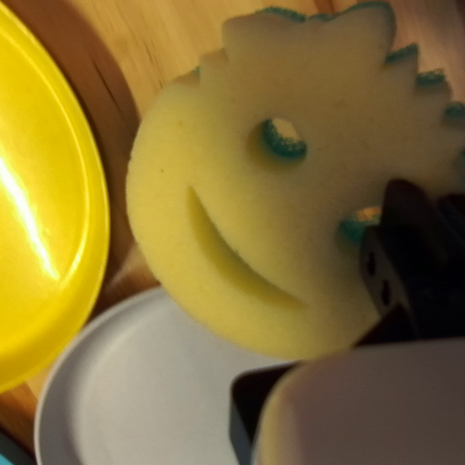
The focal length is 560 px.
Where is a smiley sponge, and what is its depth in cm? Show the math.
Pixel: (307, 116)
Opposite edges: (188, 312), (392, 41)
Size in the image = √((392 − 188)² + (312 − 41)²) = 339 px
Real size ≈ 9.2 cm
Depth = focal length × real size / size in the image = 560 × 9.2 / 339 = 15.2 cm
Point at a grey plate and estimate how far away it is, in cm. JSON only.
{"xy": [137, 461], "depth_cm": 34.5}
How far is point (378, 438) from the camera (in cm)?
6.7
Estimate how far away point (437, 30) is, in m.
0.233
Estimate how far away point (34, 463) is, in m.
0.354
